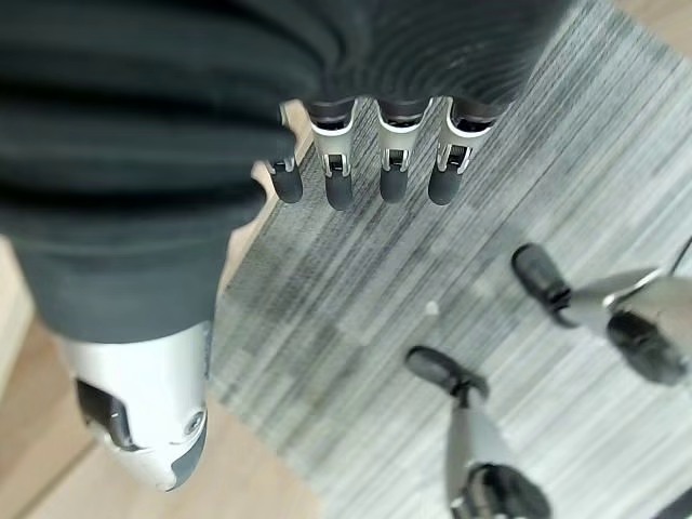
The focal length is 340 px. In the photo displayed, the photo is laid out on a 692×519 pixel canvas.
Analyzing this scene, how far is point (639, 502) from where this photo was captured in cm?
74.6

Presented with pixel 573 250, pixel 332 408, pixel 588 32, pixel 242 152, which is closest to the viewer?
pixel 242 152

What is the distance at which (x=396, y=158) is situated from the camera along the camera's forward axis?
165 millimetres

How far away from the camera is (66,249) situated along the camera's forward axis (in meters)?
0.056

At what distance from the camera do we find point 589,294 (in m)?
0.522

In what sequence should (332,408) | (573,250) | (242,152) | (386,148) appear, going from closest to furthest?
1. (242,152)
2. (386,148)
3. (573,250)
4. (332,408)

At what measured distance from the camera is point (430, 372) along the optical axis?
0.670 meters

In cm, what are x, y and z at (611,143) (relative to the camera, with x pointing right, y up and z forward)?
(43.8, 20.9, 52.7)

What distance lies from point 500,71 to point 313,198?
51.4 cm

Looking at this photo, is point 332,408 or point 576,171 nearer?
point 576,171

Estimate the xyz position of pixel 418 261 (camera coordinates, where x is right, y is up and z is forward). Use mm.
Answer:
(158, 28, 607)

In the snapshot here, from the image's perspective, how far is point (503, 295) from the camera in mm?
615

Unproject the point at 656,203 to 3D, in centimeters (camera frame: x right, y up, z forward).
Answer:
(53.4, 12.0, 55.0)

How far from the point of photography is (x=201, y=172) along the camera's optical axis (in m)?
0.058

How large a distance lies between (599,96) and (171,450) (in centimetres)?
69.0

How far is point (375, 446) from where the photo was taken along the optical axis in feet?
2.424

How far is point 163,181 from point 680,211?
0.787 metres

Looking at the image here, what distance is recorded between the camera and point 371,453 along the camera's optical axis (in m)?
0.747

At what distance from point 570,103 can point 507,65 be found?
579 millimetres

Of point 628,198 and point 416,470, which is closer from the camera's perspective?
point 628,198

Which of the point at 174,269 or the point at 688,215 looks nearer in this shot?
the point at 174,269

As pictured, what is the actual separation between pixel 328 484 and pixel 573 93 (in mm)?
887

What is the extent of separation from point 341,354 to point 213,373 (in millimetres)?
273
